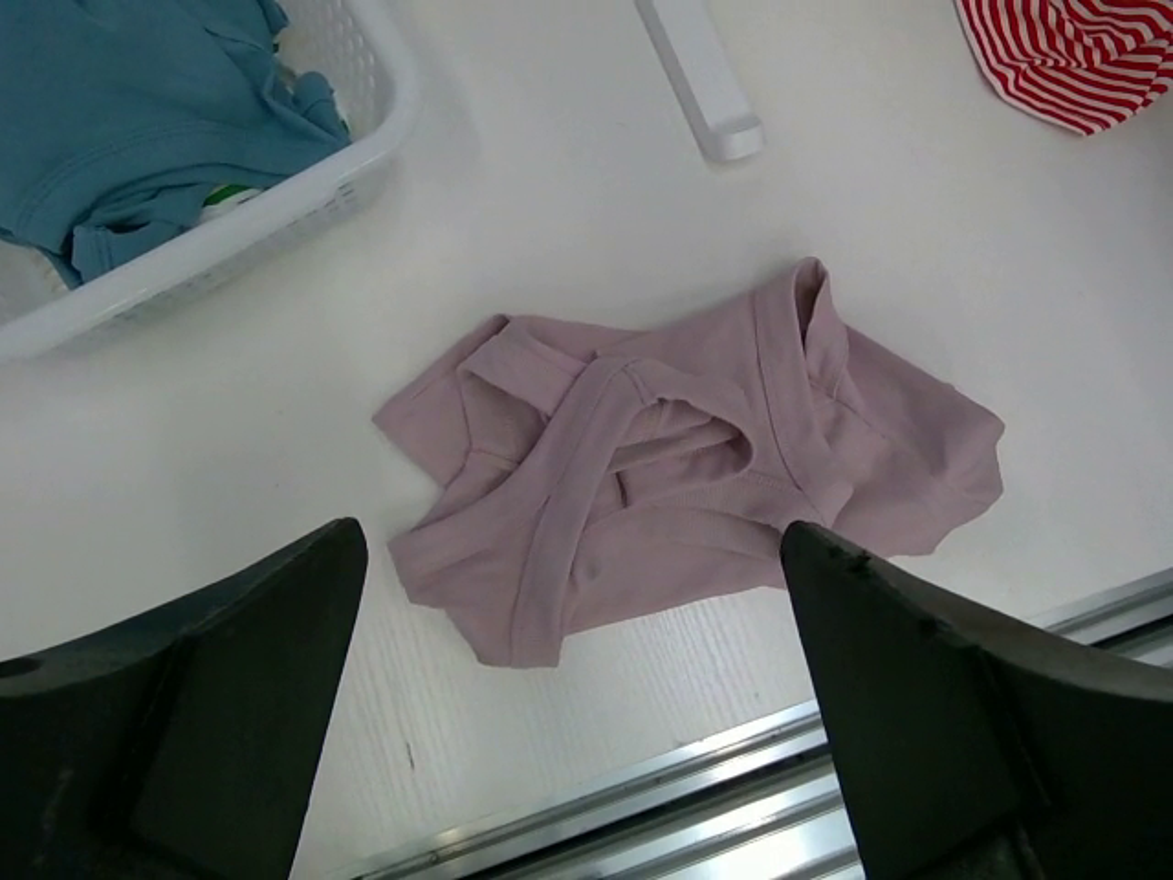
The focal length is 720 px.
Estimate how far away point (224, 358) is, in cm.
38.6
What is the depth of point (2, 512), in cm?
36.6
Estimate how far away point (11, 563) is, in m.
0.363
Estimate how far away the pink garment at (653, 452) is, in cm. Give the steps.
Physical span: about 28.2 cm
Endpoints: (419, 523), (923, 371)
Span in pixels = sqrt((923 - 419)^2 + (523 - 371)^2) = 526 px
Depth = focal length * physical span / span in pixels = 720 * 28.2 / 526 = 38.6 cm
